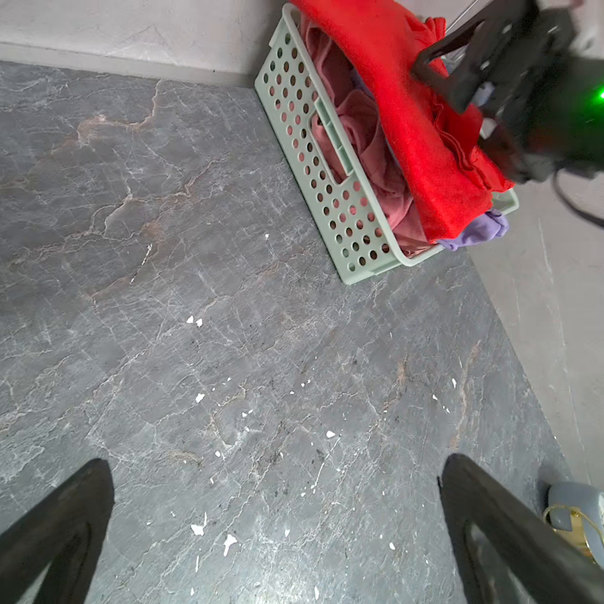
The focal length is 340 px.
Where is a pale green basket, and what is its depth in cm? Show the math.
Pixel: (344, 204)
Edge pixels: (266, 58), (394, 267)
Apparent size = √((394 − 266)² + (267 − 58)²) = 245 px
True size ≈ 23.6 cm
Depth = focal length × true size / apparent size = 340 × 23.6 / 245 = 32.8 cm
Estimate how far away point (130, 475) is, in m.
0.207
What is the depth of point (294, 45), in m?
0.312
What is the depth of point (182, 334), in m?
0.251
